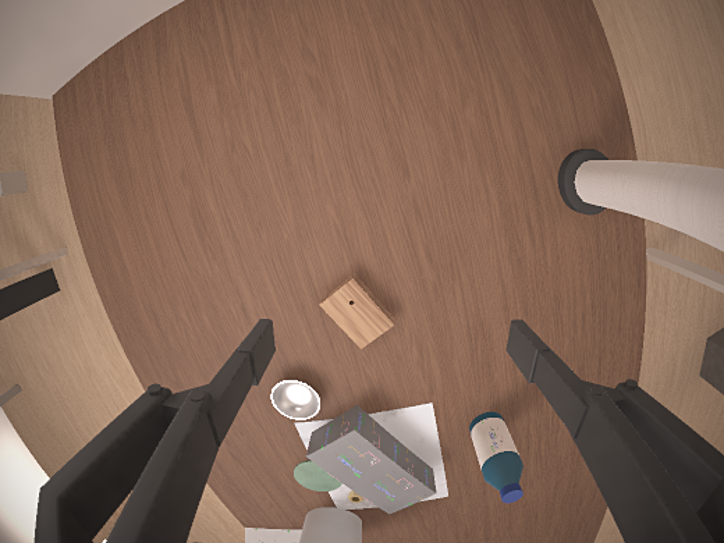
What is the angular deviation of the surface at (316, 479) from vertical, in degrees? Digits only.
90

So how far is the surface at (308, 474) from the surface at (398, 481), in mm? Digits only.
180

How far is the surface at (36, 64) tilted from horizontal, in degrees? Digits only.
90

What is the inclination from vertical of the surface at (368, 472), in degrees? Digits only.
90

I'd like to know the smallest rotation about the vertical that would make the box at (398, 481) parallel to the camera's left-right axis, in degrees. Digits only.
49

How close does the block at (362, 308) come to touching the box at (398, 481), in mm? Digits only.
111

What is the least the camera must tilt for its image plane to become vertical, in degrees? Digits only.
73

